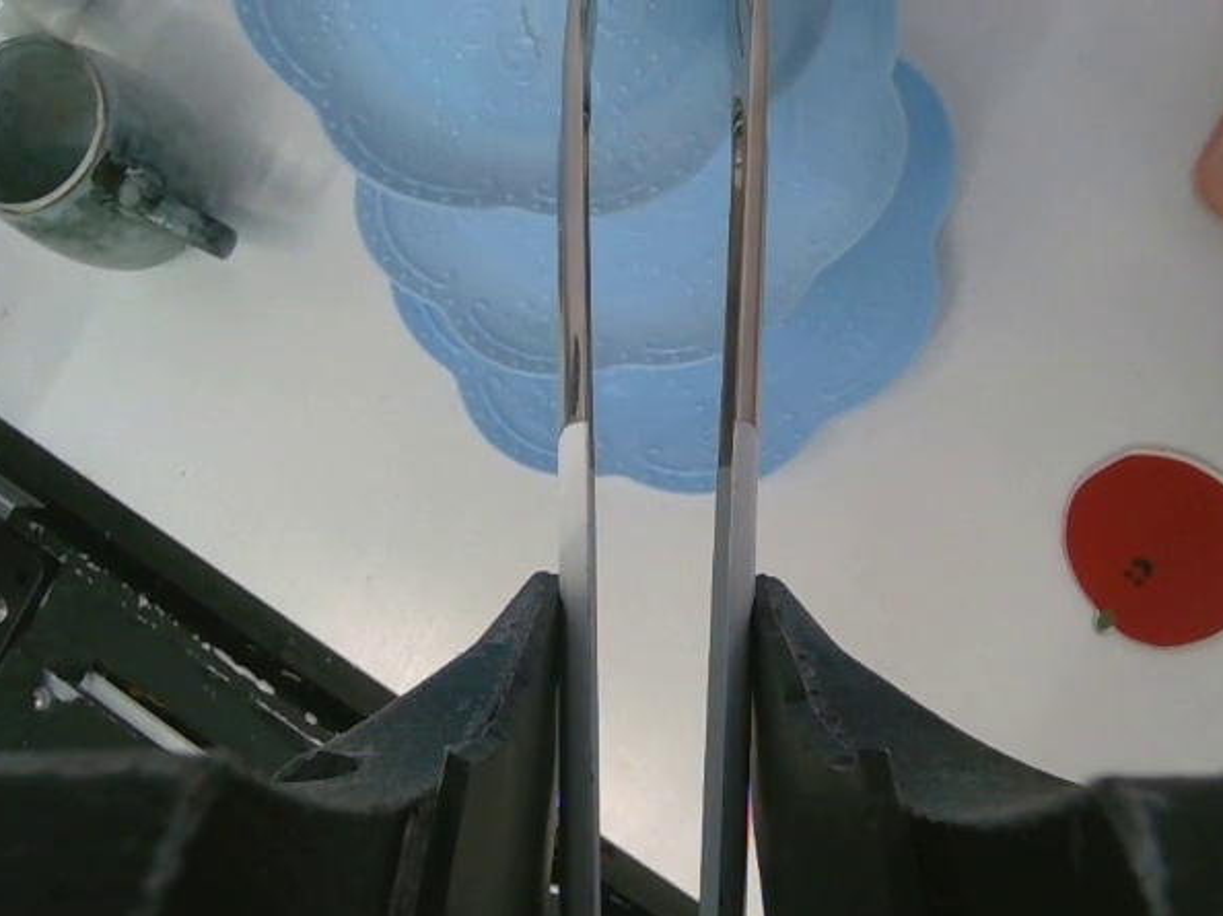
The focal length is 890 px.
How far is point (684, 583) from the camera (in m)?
0.42
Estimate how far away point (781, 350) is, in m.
0.41
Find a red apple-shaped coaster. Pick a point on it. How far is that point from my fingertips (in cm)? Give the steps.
Where the fingertips would meet: at (661, 595), depth ≈ 14.9 cm
Red apple-shaped coaster: at (1162, 530), depth ≈ 38.4 cm
Ahead = object depth − fingertip depth = 38.4 − 14.9 = 23.5 cm
Right of the fingertips ≈ 21.6 cm
Down from the fingertips ≈ -0.1 cm
Straight-line distance = √(ahead² + right² + down²) = √(23.5² + 21.6² + (-0.1)²) = 31.9 cm
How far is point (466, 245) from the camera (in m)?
0.33
